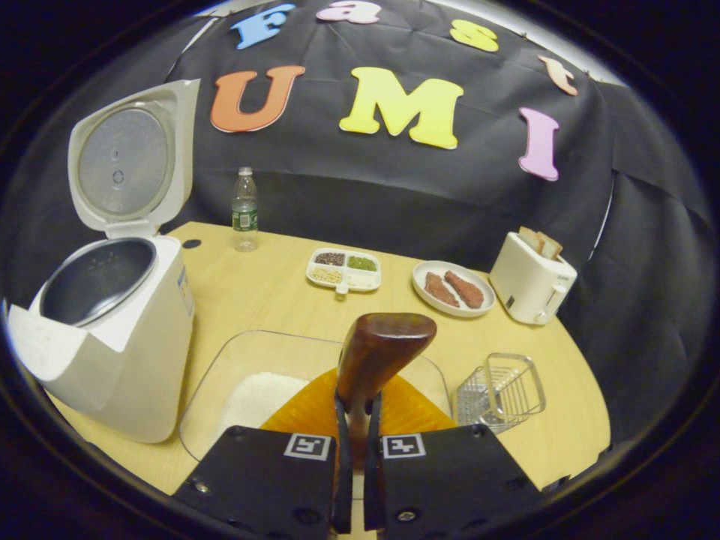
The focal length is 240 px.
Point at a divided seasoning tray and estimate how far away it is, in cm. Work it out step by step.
Pixel: (341, 268)
Edge pixels: (306, 267), (381, 276)
Apparent size = sqrt((381 - 306)**2 + (276 - 267)**2) = 76 px
Real size ~ 16.2 cm
Distance = focal length * real size / apparent size = 240 * 16.2 / 76 = 51.2 cm
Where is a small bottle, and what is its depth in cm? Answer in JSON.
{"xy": [244, 190], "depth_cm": 47.4}
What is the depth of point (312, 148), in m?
0.617
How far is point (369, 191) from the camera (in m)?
0.672
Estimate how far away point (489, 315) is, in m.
0.456
